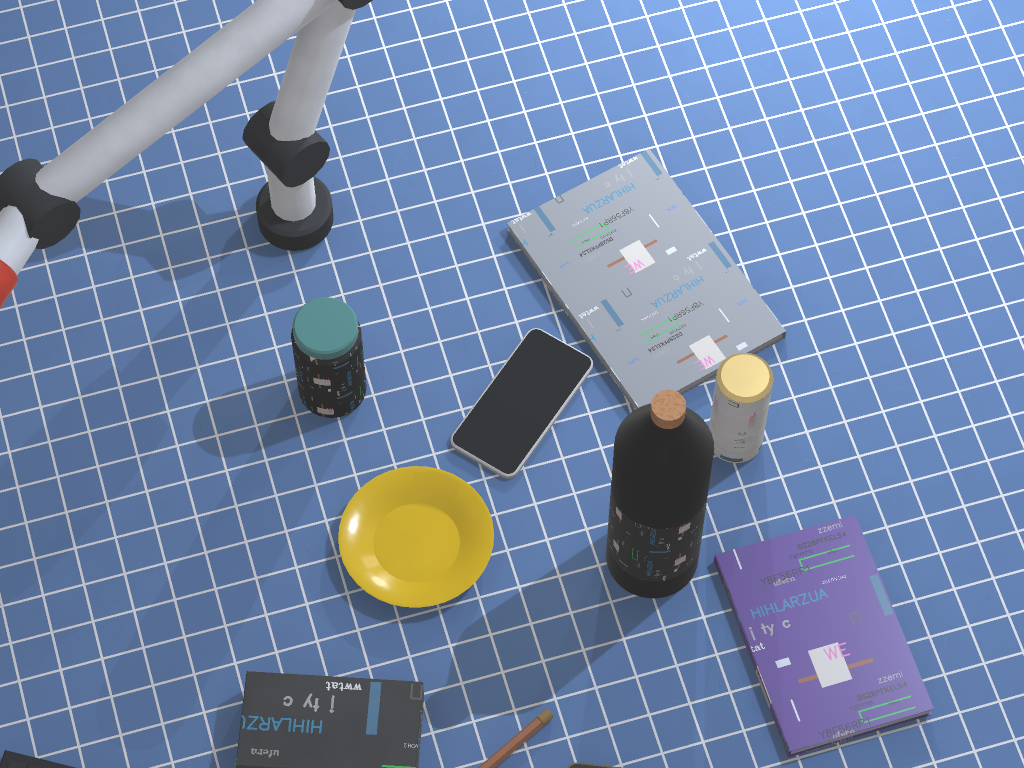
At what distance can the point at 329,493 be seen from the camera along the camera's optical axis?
8.915 feet

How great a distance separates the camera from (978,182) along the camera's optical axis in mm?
2883

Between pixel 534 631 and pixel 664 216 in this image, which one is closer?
pixel 534 631

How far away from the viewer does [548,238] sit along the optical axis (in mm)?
2835

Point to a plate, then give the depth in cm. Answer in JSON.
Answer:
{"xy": [416, 536], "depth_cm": 269.2}

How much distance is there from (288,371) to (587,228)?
0.335 m

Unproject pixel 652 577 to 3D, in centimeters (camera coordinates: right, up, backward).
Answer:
(13.1, -18.0, -262.3)

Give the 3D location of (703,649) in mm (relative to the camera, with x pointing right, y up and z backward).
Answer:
(179, -249, -2642)

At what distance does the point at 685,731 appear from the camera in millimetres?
2604

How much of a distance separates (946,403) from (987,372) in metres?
0.055

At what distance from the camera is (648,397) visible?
2750mm

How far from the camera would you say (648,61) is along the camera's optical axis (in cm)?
295.3

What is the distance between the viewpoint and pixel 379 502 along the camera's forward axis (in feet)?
8.862

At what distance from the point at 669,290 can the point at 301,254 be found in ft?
1.221

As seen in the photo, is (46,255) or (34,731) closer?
(34,731)

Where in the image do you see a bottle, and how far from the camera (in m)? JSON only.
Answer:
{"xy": [658, 496], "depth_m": 2.471}

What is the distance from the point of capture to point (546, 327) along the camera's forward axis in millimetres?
2803

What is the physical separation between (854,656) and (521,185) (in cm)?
60.8
